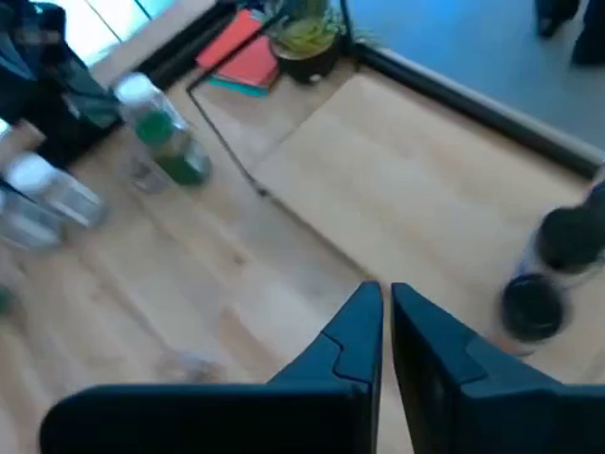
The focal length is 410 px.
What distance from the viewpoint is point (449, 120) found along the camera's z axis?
20.12 inches

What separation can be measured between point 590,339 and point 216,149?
1.651 ft

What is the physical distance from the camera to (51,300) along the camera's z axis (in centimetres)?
55.0

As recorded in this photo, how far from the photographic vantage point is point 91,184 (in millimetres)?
629

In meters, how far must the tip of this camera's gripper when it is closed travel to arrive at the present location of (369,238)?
0.317

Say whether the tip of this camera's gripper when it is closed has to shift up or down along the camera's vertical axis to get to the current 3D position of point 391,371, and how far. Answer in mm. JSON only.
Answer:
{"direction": "down", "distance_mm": 124}

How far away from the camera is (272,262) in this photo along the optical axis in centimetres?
48.8

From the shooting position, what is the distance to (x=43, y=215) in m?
0.566

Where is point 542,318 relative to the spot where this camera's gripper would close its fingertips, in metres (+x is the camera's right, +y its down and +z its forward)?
(0.130, 0.039, 0.136)

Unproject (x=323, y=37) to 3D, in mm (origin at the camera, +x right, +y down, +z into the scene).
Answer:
(29, -257, 551)

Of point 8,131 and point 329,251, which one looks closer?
point 329,251

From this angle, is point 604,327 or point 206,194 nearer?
point 604,327

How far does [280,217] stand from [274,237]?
0.092 ft

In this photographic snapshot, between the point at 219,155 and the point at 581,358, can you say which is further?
the point at 219,155

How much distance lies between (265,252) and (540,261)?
308 millimetres

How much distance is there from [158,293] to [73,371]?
0.406 ft

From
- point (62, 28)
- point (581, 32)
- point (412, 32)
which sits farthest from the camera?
point (412, 32)

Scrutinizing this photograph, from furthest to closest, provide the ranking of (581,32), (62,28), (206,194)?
(581,32) → (206,194) → (62,28)

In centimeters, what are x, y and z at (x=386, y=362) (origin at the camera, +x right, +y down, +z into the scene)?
(8.4, 13.5, 40.0)

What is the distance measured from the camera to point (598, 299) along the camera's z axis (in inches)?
13.20

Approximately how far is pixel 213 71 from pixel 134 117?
0.585 feet

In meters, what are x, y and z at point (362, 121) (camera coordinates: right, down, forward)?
(0.075, -0.129, 0.495)

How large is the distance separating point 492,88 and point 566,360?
4.630 feet

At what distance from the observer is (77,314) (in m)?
0.529

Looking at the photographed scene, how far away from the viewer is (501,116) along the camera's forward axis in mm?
483

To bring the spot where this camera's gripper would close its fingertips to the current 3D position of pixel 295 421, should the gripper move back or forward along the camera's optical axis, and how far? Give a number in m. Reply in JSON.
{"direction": "back", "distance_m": 0.072}

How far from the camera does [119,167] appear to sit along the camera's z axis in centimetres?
63.1
